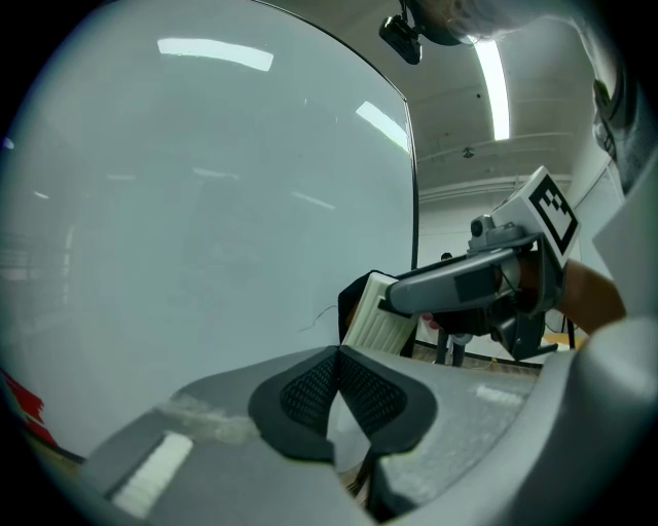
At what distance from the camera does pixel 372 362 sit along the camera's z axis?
3.00 inches

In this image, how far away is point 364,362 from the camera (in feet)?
0.25

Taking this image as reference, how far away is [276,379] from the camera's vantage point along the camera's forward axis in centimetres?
6.0

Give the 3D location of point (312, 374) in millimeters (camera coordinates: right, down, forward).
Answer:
(-10, 57, 71)

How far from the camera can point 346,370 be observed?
86 millimetres

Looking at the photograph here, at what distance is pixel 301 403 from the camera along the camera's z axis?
6.2 centimetres

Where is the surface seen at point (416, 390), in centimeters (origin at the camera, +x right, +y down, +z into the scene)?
(3.4, 5.1, 4.8)

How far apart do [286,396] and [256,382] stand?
15 mm

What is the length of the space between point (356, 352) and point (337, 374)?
0.02 m

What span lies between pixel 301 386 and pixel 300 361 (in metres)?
0.02

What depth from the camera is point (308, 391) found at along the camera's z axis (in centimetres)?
6.7

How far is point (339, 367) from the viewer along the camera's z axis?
0.308 ft

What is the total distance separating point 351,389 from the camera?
0.08m

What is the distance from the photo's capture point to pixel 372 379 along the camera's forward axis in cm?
6.5

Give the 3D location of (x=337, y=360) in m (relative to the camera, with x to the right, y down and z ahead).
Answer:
(0.004, 0.064, 0.094)
